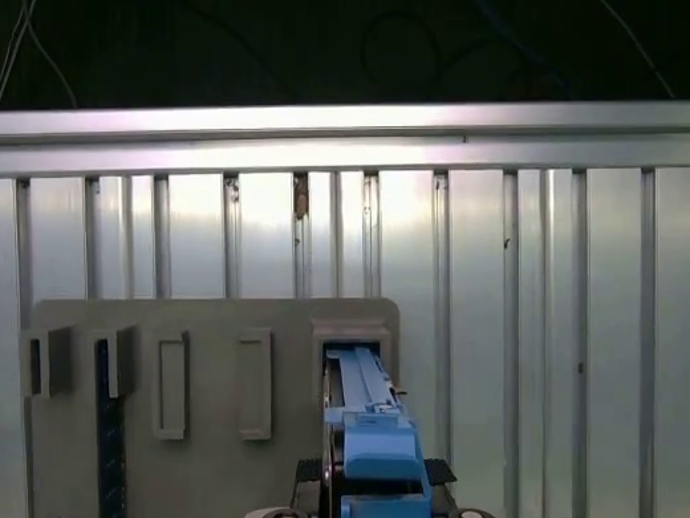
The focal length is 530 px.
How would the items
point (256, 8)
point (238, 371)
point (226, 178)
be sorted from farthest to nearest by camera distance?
point (256, 8) > point (226, 178) > point (238, 371)

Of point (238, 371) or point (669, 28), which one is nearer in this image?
point (238, 371)

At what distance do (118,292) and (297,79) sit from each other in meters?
0.93

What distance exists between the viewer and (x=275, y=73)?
44.68 inches

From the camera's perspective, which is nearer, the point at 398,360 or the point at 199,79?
the point at 398,360

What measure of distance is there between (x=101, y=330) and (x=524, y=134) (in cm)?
25.6

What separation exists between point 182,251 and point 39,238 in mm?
83

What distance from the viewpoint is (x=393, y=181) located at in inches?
11.94

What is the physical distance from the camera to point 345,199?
30.3cm

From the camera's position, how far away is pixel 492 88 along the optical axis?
1148 mm

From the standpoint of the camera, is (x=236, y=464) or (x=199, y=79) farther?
(x=199, y=79)

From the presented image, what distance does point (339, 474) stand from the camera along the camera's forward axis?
0.416ft

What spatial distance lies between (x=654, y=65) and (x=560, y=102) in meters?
1.07

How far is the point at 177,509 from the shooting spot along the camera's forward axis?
290 mm

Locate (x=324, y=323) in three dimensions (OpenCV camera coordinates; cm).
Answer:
(-1.1, 3.5, 28.3)

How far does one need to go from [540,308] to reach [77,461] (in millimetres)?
279

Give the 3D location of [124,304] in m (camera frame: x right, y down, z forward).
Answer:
(-0.124, 0.026, 0.292)

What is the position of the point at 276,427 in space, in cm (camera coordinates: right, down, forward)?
(-3.8, 9.4, 29.0)

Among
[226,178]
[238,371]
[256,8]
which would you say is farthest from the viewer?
[256,8]

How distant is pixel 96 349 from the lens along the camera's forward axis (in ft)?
0.87

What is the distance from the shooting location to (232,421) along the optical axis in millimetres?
290

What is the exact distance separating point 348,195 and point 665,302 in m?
0.19

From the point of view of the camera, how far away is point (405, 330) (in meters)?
0.30
